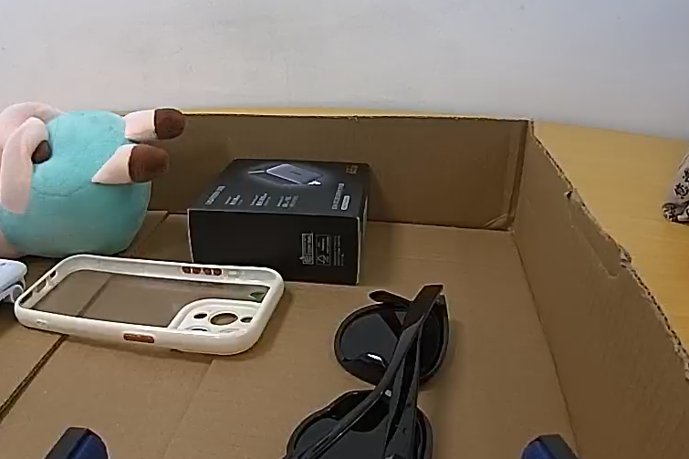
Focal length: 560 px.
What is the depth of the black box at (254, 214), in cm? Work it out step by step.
True size ~ 10.2 cm
Opposite edges: (189, 209), (365, 225)
Size in the image = sqrt((365 - 189)**2 + (225 - 209)**2) = 177 px
Depth = focal length * true size / size in the image = 560 * 10.2 / 177 = 32.3 cm
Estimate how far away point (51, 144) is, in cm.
31.7
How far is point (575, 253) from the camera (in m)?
0.245
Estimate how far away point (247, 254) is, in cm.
32.7
